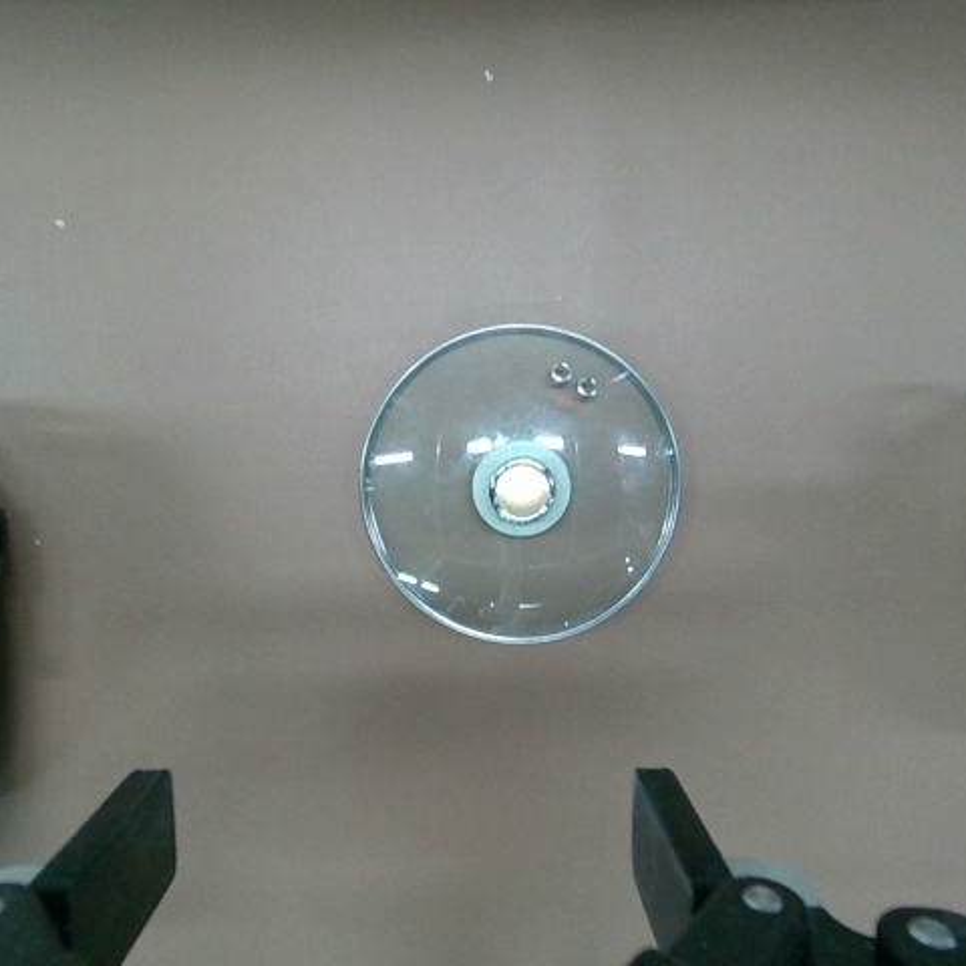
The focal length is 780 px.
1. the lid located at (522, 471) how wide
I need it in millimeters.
238 millimeters
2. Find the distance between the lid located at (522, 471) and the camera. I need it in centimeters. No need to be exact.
54 centimeters
